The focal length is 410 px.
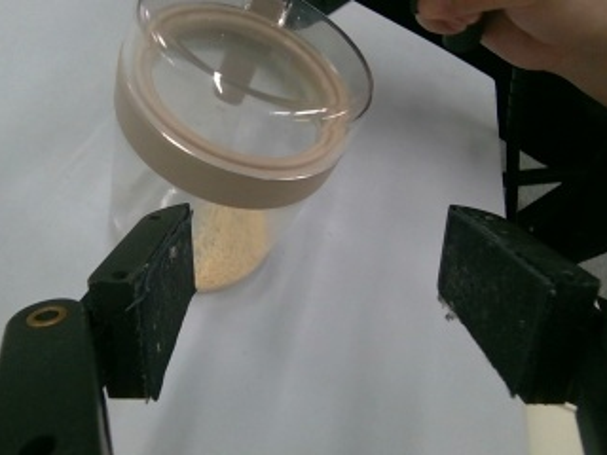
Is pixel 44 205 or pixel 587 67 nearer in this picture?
pixel 44 205

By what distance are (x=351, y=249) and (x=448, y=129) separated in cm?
16.5

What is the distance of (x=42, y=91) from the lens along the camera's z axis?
0.680 ft

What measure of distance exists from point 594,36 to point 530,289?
234 mm

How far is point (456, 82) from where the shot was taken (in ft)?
1.265

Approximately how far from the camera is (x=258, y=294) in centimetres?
20.1

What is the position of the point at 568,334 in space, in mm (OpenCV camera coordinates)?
(46, 19, 75)

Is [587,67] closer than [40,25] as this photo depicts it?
No

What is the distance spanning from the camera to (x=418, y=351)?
224 millimetres

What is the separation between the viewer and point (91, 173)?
19.6 cm

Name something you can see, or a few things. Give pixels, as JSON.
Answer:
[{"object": "jar", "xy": [241, 122]}]

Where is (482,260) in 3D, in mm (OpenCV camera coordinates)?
(39, 7, 92)

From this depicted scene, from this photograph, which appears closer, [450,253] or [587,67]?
[450,253]

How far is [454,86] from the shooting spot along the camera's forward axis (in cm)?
38.1

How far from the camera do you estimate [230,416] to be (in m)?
0.169

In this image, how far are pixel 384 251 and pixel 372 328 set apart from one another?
51 millimetres

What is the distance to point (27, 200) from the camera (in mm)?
177

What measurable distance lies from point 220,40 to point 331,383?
156 mm
